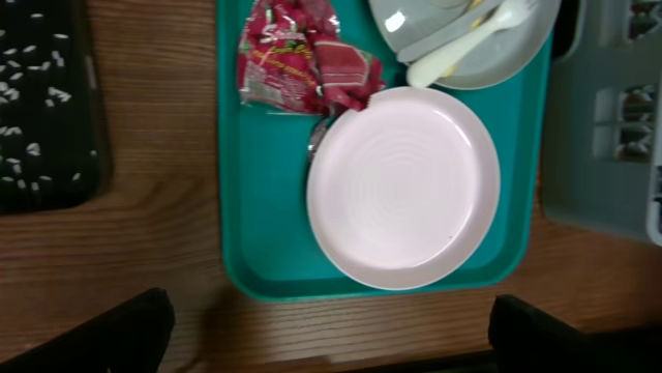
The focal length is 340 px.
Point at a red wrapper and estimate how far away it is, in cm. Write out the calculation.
Position in the image: (306, 74)
Edge pixels: (239, 56), (372, 56)
Size in the image = 372 - 239 = 133 px
True size ≈ 10.5 cm
Depth = focal length * true size / size in the image = 340 * 10.5 / 133 = 26.8 cm
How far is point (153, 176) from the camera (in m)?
0.278
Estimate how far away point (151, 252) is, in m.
0.288
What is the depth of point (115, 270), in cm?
28.4
